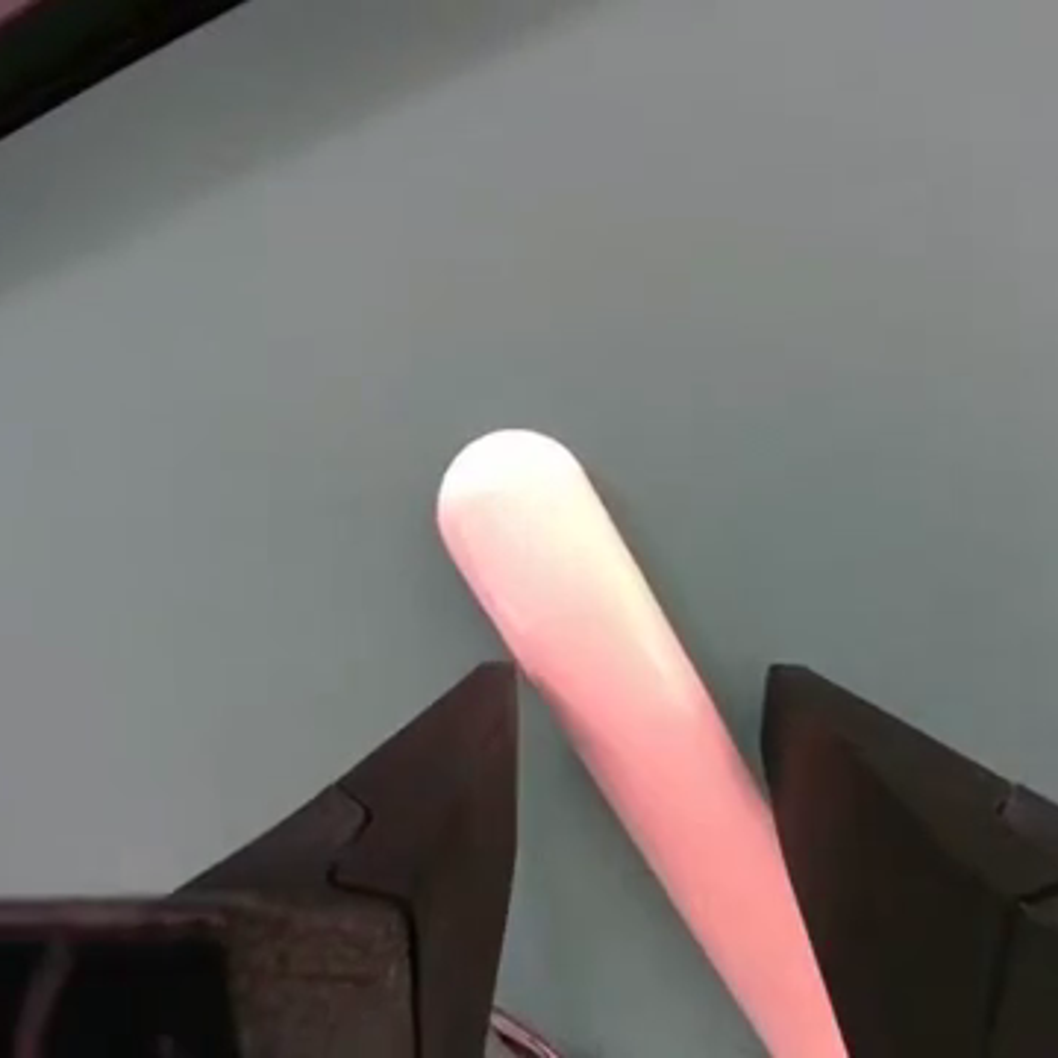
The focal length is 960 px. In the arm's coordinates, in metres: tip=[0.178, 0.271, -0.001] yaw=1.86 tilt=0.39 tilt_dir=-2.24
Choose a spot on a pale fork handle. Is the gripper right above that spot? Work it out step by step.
Pale fork handle: at (595, 662)
Spot straight below the gripper: (645, 704)
Gap right in the picture: about -0.006 m
Gap up in the picture: about 0.006 m
Picture right, in the arm's axes = (cos(yaw), sin(yaw)) = (cos(1.86), sin(1.86)) = (-0.285, 0.958)
Picture up, in the arm's axes = (-sin(yaw), cos(yaw)) = (-0.958, -0.285)
Move = gap right * picture right + gap up * picture up = -0.006 * (-0.285, 0.958) + 0.006 * (-0.958, -0.285) = (-0.004, -0.007) m
Target = tip + move = (0.178, 0.271) + (-0.004, -0.007) = (0.174, 0.264) m
Length of the move = sqrt((-0.004)^2 + (-0.007)^2) = 0.008 m
Lined up (within 0.02 m)? 0.008 < 0.02, so yes
